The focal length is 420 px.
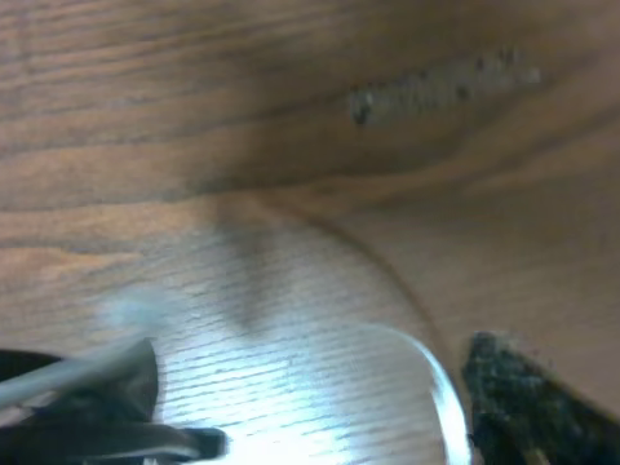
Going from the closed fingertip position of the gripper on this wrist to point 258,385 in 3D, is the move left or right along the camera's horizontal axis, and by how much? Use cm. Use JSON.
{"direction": "left", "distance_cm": 2.0}

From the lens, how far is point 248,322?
17.6 centimetres

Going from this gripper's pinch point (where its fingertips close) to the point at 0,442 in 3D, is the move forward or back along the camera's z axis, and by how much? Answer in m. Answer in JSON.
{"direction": "back", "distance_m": 0.033}

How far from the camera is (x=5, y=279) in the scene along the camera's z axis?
0.172m

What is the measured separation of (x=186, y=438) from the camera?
173 mm

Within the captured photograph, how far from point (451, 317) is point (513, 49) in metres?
0.117

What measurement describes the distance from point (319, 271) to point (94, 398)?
0.105 metres

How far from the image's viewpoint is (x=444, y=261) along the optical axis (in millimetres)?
178

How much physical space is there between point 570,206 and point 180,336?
17.5 centimetres

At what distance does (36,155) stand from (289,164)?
10.5cm

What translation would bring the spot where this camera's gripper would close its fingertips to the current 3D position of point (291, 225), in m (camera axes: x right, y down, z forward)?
(-0.006, -0.037, 0.081)

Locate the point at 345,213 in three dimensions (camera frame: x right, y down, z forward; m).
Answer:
(0.015, -0.008, 0.177)

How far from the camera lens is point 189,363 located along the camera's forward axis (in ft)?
0.574

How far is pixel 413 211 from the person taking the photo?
178 mm

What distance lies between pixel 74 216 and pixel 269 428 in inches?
4.75

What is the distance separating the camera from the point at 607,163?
0.180 metres

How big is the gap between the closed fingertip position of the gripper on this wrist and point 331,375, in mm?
87

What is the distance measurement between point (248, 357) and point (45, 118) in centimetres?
13.1

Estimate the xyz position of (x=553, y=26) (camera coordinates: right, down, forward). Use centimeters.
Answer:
(10.5, -8.8, 17.9)

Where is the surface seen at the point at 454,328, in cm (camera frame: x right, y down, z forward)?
(6.1, 4.1, 17.9)

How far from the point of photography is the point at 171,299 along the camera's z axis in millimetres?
174

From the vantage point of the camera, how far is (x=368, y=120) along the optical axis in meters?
0.177
